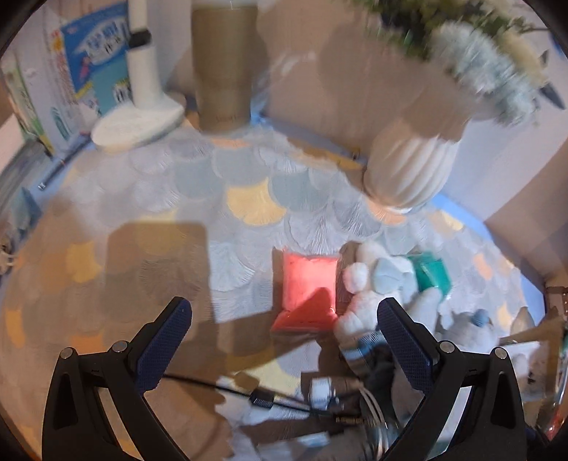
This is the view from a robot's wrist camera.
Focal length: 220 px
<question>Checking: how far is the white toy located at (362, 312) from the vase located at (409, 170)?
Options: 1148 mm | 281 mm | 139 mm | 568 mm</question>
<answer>139 mm</answer>
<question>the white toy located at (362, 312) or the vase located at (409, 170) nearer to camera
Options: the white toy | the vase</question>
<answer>the white toy</answer>
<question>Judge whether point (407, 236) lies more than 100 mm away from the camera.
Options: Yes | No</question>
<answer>Yes</answer>
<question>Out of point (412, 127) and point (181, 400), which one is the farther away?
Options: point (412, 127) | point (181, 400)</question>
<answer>point (412, 127)</answer>
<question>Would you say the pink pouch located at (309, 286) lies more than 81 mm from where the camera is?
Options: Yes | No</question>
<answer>Yes</answer>
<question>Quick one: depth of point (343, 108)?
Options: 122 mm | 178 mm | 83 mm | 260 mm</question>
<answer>260 mm</answer>
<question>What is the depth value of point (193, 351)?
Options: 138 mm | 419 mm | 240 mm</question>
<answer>138 mm</answer>
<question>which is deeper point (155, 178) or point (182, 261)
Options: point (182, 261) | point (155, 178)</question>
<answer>point (155, 178)</answer>
